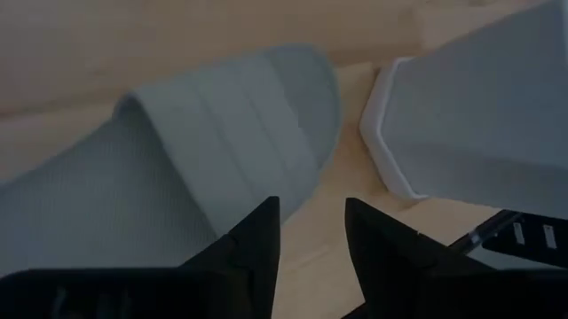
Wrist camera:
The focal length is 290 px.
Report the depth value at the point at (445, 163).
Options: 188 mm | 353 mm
188 mm
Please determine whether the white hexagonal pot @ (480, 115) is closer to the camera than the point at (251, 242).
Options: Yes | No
No
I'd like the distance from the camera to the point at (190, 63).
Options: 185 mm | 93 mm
185 mm
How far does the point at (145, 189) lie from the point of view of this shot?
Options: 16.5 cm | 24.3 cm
16.5 cm
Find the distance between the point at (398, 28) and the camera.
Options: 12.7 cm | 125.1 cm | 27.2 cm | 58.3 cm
27.2 cm
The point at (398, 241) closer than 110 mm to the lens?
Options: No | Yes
Yes
